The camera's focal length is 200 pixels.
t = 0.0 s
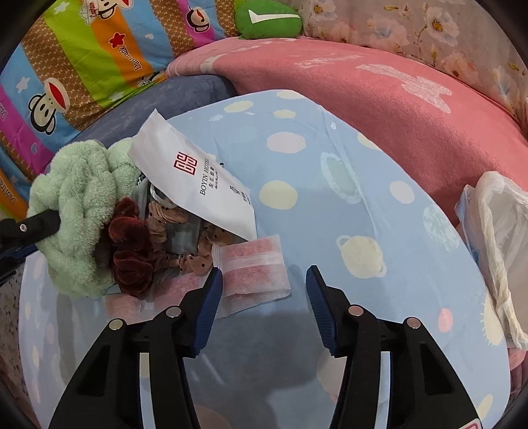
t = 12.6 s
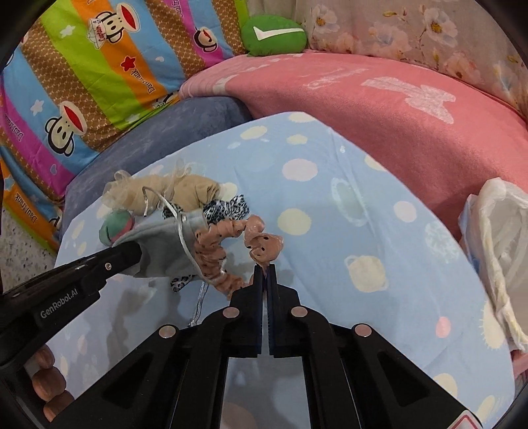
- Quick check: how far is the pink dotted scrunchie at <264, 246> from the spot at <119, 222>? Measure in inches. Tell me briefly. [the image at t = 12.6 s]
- Roughly 9.2 inches in a straight line.
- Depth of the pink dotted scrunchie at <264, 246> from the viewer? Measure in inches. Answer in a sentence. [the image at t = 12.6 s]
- I'd say 4.9 inches.
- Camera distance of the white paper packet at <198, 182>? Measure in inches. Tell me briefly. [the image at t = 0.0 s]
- 4.9 inches, roughly.
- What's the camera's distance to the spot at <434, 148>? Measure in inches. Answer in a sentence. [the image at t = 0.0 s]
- It's about 9.0 inches away.
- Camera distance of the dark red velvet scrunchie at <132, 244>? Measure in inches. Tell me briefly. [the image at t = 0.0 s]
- About 4.2 inches.
